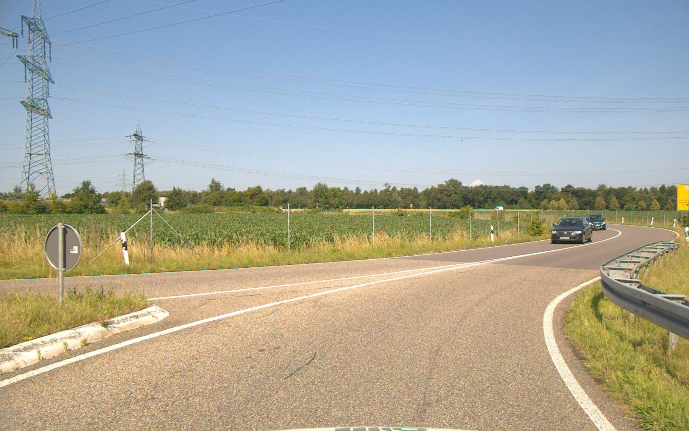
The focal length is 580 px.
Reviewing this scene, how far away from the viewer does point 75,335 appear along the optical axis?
21.3ft

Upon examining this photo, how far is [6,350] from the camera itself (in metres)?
5.67

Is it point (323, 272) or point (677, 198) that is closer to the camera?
point (323, 272)

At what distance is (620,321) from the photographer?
8585 millimetres

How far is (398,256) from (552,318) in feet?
43.9

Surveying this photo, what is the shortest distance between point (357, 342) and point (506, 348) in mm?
1829

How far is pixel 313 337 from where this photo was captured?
7383 mm

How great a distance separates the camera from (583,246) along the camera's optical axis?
29466mm

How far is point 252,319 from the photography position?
28.2ft

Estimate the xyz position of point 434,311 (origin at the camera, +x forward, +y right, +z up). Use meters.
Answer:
(9.56, 1.39, -1.56)

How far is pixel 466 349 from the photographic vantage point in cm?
679

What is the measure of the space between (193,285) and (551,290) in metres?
7.85

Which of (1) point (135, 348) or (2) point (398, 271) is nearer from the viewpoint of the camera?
(1) point (135, 348)

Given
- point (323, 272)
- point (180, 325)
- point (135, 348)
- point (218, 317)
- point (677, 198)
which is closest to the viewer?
point (135, 348)

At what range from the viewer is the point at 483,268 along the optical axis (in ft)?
56.2

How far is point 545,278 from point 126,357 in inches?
455

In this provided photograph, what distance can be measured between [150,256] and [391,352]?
40.0ft

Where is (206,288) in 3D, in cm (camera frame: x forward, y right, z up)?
(1204, -298, -152)

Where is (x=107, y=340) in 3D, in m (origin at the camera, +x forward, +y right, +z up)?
(6.80, -2.85, -1.43)

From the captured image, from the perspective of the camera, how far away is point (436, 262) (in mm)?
19417

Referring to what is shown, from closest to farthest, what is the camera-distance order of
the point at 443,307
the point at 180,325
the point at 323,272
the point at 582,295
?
1. the point at 180,325
2. the point at 443,307
3. the point at 582,295
4. the point at 323,272

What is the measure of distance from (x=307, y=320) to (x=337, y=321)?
434 mm

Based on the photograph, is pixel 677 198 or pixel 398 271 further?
pixel 677 198
